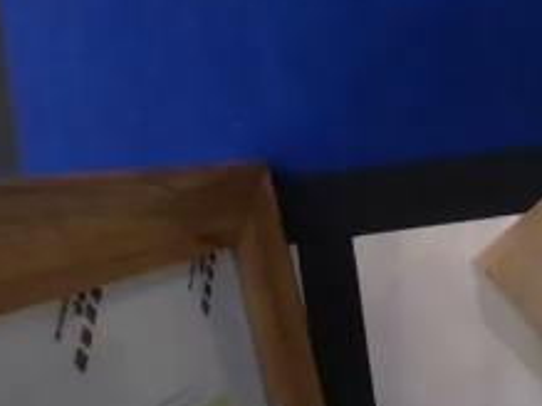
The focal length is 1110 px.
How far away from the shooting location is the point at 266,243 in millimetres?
411

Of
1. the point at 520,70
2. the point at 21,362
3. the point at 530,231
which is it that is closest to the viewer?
the point at 21,362

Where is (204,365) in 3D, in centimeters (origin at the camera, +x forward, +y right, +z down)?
(35.5, -2.1, 5.1)

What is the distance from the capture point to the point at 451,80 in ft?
1.381

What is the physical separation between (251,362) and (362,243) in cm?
6.7

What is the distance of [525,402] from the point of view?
0.419 m

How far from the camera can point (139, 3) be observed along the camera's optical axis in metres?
0.431

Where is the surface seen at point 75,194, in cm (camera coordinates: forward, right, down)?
(28.5, -4.8, -0.2)

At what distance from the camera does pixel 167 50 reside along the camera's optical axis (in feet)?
1.410

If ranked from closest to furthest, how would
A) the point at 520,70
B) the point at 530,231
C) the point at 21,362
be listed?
the point at 21,362
the point at 530,231
the point at 520,70

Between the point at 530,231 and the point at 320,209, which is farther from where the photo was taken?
the point at 320,209

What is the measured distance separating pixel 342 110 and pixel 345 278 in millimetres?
64

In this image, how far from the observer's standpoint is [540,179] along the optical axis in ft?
1.372

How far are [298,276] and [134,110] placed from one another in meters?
0.088

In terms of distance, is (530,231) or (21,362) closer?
(21,362)

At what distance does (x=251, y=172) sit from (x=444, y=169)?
0.244ft

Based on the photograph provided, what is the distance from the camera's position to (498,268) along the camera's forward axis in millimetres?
373

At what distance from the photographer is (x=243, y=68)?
0.428 m

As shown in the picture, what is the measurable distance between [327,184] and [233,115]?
4.4cm

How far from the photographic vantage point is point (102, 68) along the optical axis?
432 millimetres

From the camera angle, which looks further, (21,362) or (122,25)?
(122,25)

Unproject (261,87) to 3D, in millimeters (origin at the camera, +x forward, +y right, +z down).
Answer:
(427, -4, -44)

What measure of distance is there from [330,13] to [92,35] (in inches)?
3.55
